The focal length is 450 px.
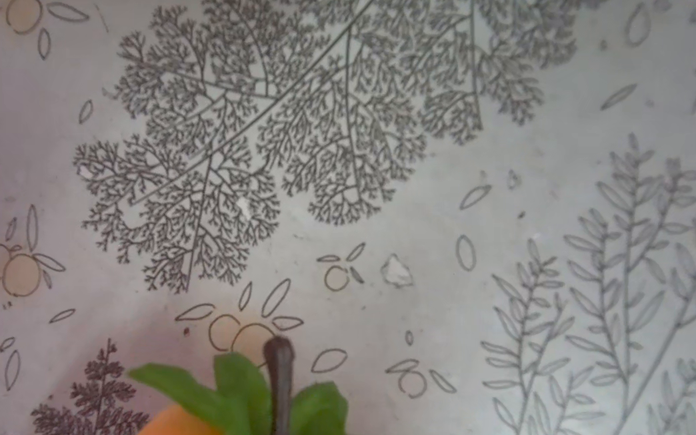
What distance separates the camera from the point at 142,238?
10.3 cm

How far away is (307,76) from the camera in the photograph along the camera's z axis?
0.370 feet

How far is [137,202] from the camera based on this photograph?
0.341 ft

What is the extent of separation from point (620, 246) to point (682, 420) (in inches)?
1.51

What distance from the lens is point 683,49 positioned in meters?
0.12

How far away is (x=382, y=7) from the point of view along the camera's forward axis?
11.7cm

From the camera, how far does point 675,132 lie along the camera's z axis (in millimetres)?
119

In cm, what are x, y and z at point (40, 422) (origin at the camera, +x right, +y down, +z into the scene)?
(-7.5, 4.6, 9.3)

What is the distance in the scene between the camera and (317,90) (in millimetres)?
112

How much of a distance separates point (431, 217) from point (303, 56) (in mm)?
47

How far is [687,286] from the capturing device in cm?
11.4

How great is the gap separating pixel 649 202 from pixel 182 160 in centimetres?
10.7

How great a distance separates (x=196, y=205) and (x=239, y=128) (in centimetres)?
2.0

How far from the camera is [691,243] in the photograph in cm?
11.6

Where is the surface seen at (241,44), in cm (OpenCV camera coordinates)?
(-2.7, -3.8, 11.2)

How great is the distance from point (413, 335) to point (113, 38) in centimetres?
9.9

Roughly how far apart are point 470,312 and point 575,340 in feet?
0.08

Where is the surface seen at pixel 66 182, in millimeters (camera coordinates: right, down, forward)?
(-70, -9, 103)
